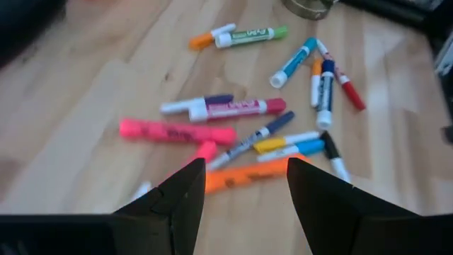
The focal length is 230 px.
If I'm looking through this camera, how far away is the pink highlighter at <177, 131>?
24.2cm.
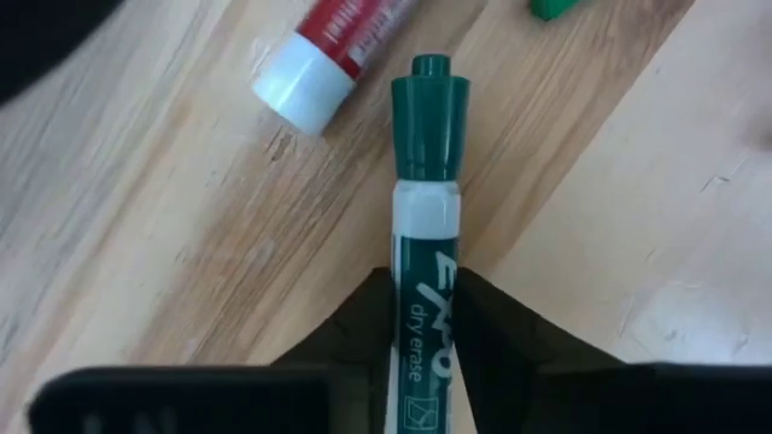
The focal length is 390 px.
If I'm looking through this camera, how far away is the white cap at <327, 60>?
8.4cm.
